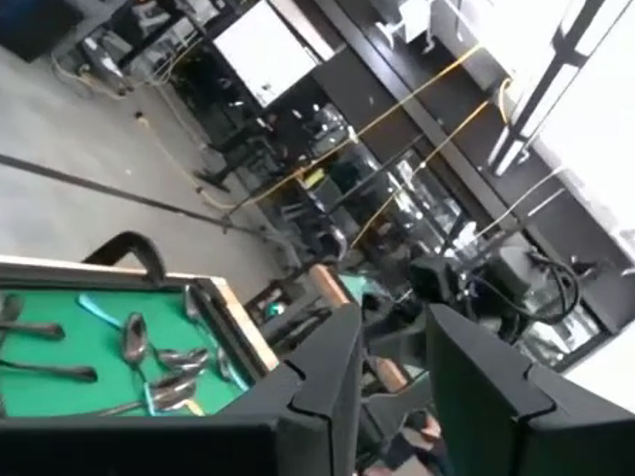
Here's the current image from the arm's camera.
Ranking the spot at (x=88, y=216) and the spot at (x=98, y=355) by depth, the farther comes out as the spot at (x=88, y=216).
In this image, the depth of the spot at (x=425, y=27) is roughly 4.86m.
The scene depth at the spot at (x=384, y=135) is 4.75m.
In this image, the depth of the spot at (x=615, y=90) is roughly 3.14m.
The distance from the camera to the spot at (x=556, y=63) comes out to 2.19m.
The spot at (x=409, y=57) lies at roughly 4.76m from the camera.
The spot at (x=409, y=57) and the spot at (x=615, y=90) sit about 2.16m from each other.
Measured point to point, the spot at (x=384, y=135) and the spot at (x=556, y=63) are 2.61m apart.
